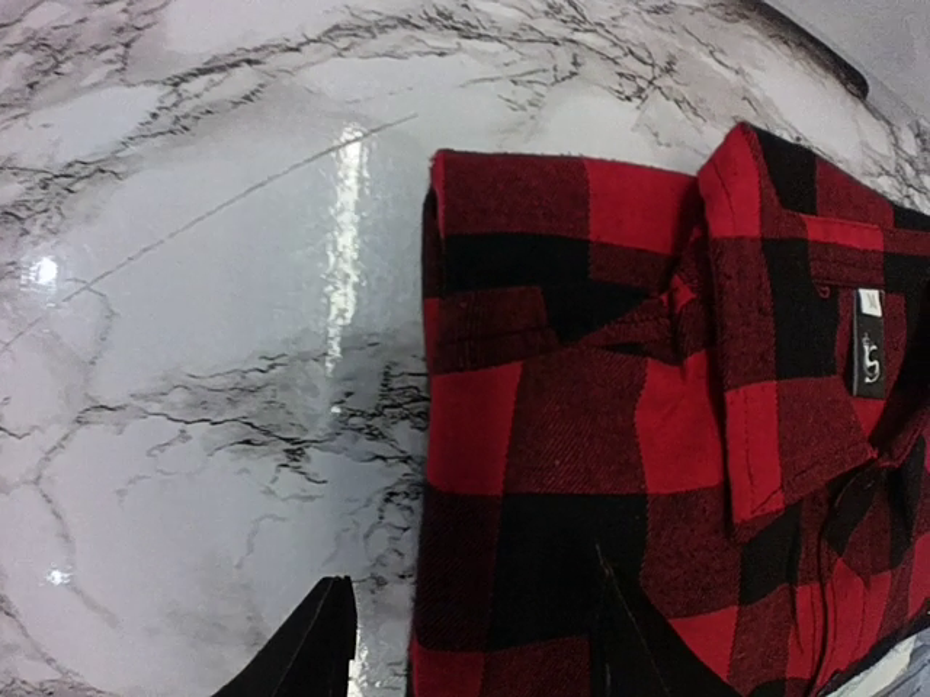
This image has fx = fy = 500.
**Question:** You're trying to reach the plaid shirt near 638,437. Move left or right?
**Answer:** right

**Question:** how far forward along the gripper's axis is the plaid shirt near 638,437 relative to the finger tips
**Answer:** 3.1 centimeters

